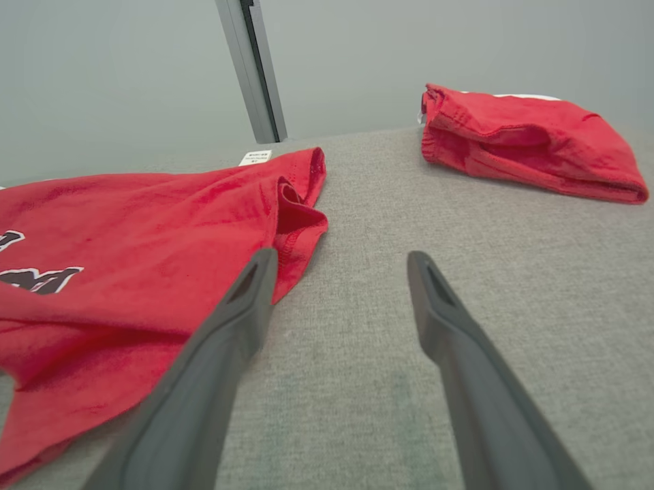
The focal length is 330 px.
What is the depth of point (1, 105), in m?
0.588
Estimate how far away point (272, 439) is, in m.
0.127
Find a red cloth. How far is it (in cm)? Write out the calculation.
Location: (533, 141)
Edge pixels: (425, 126), (634, 158)
Span in pixels = sqrt((634 - 425)^2 + (158 - 126)^2) = 211 px
True span: about 14.0 cm
Depth = focal length * true span / span in pixels = 330 * 14.0 / 211 = 21.9 cm
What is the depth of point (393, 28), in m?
0.537
